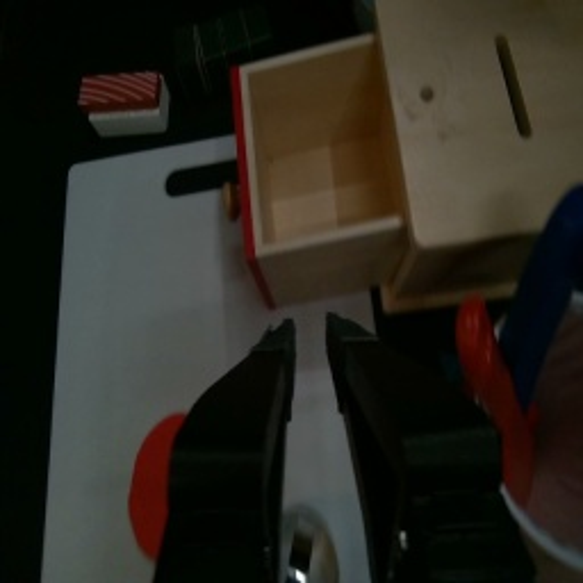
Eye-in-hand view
Find the depth of pixel x=356, y=299. Use a full sentence. Answer: The distance between the lens and pixel x=356, y=299 is 29.1 cm.
